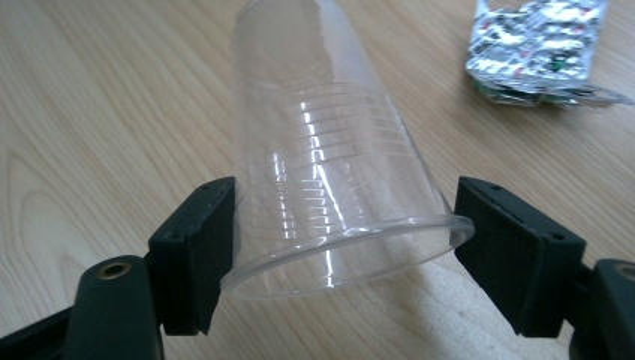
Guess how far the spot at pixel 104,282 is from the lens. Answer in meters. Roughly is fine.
That's 0.06 meters.
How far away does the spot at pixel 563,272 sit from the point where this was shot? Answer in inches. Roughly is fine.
I'd say 3 inches.
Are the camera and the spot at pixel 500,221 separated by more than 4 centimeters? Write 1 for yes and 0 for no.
1
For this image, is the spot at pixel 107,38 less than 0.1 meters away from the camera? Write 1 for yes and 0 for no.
0
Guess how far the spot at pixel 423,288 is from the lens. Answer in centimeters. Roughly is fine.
The camera is 13 centimeters from the spot at pixel 423,288.
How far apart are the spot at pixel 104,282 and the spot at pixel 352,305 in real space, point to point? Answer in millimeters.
Approximately 92 millimeters.
